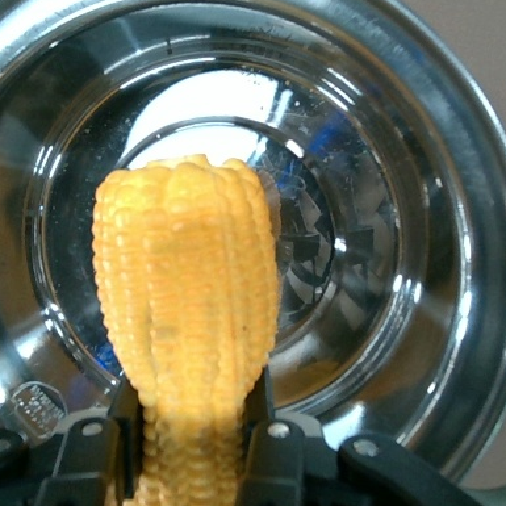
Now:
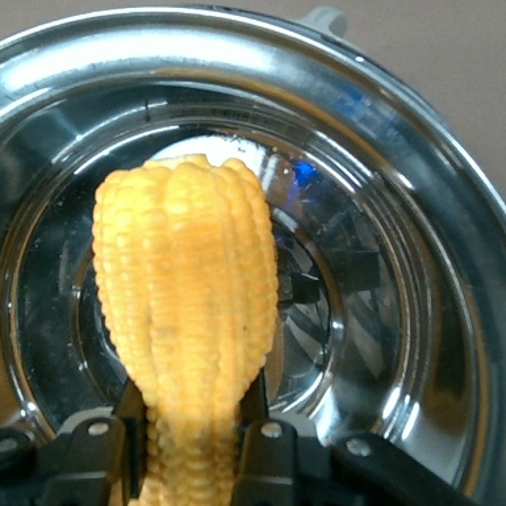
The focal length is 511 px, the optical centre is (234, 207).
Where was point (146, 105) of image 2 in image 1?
[172, 36]
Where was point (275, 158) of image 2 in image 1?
[289, 91]
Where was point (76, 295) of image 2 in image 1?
hidden
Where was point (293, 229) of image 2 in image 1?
[302, 158]
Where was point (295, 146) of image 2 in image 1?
[307, 77]
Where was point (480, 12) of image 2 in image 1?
out of view
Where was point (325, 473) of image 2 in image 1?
on the gripper
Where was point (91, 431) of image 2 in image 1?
on the gripper
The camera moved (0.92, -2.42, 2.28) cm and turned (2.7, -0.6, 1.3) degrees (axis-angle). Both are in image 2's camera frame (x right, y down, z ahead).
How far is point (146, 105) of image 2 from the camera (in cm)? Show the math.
Same point in image 1: (172, 36)
Lens distortion: small
With the camera's turn undone = (172, 36) rotated by (-2.7, 0.6, -1.3) degrees = (175, 64)
Disparity in y = 64 - 105 = -41 px
Pixels from centre = 64 - 207 = -143 px
Depth = (focal length * move down - pixels from centre * move ahead) / disparity = (511 * (-2.42) - (-143) * 2.28) / (-41) = (-1236.62 - (-326.04)) / (-41) = -910.58 / (-41) = 22.2 cm
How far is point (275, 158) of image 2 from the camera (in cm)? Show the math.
Same point in image 1: (289, 91)
Lens distortion: small
With the camera's turn undone = (289, 91) rotated by (-2.7, 0.6, -1.3) degrees = (292, 115)
Disparity in y = 115 - 158 = -43 px
Pixels from centre = 115 - 207 = -92 px
Depth = (focal length * move down - pixels from centre * move ahead) / disparity = (511 * (-2.42) - (-92) * 2.28) / (-43) = (-1236.62 - (-209.76)) / (-43) = -1026.86 / (-43) = 23.9 cm
